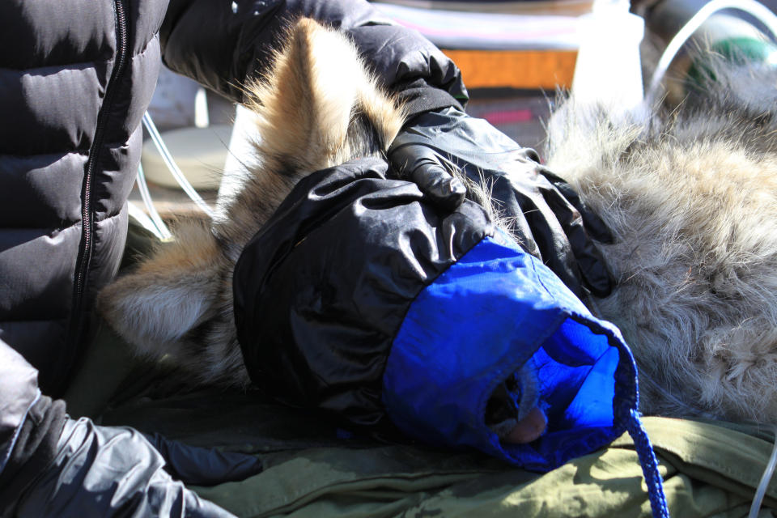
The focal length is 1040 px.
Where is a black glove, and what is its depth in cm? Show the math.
Position in the image: (508, 192)
Edges: (409, 122), (612, 279)
Size in the image = √((612 - 409)² + (279 - 122)²) = 257 px
Physical size ≈ 18.0 cm
Depth = focal length · physical size / size in the image = 1040 · 18.0 / 257 = 72.8 cm
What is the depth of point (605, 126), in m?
0.844
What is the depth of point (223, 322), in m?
0.705
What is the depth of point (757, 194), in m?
0.751
